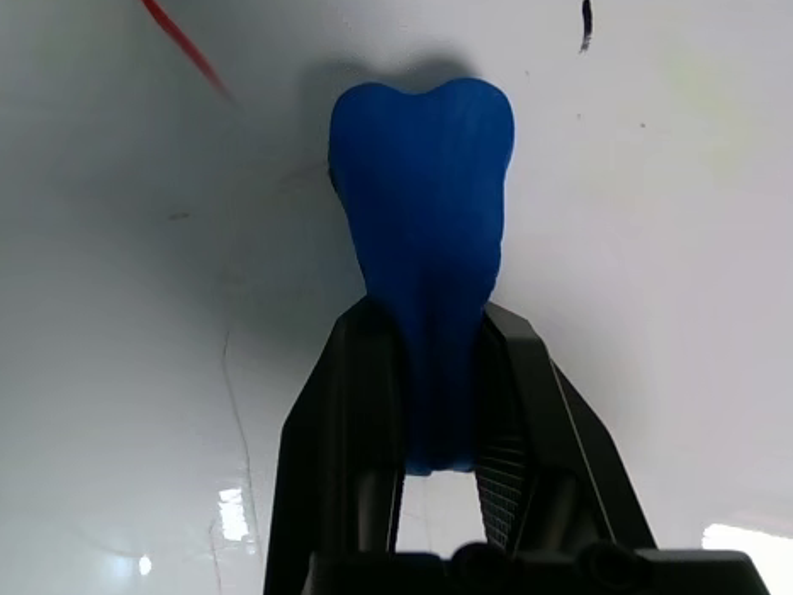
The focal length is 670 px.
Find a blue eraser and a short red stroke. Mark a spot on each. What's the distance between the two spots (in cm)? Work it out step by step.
Blue eraser: at (420, 162), depth: about 12.0 cm
Short red stroke: at (148, 0), depth: about 14.5 cm
Gap across the image: about 7.1 cm
Depth gap = 14.5 - 12.0 = 2.5 cm
Distance = sqrt(gap across the image^2 + depth gap^2) = sqrt(7.1^2 + 2.5^2) = 7.5 cm
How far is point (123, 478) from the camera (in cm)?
15.8
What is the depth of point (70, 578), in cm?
16.0
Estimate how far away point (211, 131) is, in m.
0.15
